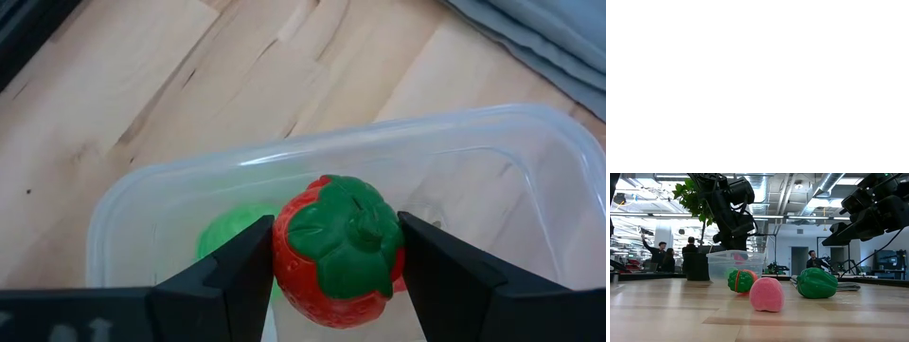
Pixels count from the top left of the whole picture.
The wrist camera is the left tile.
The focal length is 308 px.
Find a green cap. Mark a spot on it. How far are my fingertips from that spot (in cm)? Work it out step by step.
Where the fingertips would meet: pixel (334, 228), depth ≈ 11.0 cm
Green cap: pixel (336, 249), depth ≈ 8.3 cm
Ahead = object depth - fingertip depth = 8.3 - 11.0 = -2.7 cm
Right of the fingertips ≈ -0.2 cm
Down from the fingertips ≈ 0.1 cm
Distance = √(ahead² + right² + down²) = √((-2.7)² + (-0.2)² + 0.1²) = 2.7 cm
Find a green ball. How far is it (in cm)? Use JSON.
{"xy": [222, 227], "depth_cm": 18.5}
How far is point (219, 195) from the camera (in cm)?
19.4
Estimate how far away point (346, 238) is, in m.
0.085
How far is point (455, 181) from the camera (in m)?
0.187
